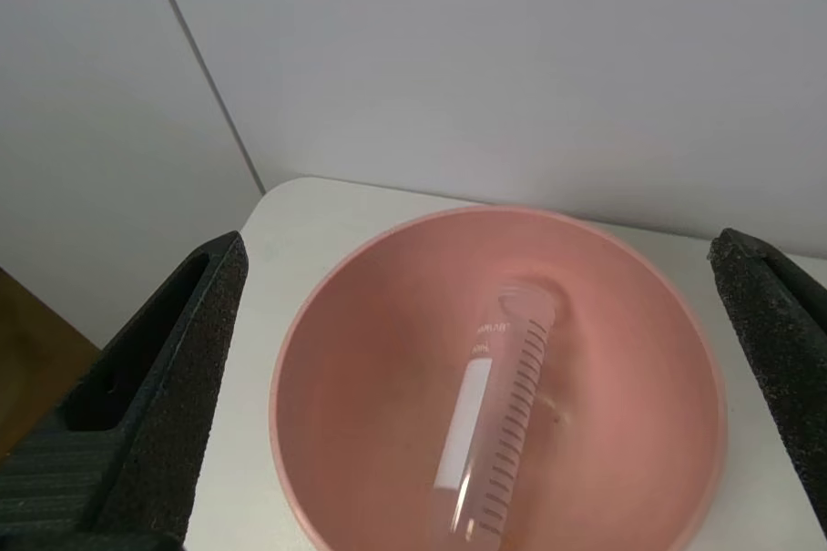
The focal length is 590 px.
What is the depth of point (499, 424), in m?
0.218
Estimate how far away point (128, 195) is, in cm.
44.7
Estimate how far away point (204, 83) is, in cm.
32.2
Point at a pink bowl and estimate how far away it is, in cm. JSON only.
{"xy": [627, 424], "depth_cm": 23.1}
